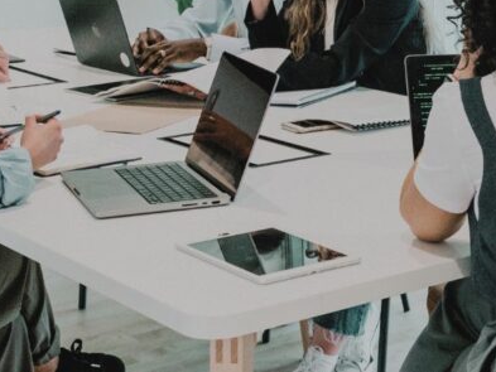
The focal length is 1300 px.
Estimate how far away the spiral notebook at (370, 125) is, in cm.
279.7
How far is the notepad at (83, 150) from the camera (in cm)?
257.0
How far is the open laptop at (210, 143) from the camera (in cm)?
228.7
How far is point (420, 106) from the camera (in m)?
2.47
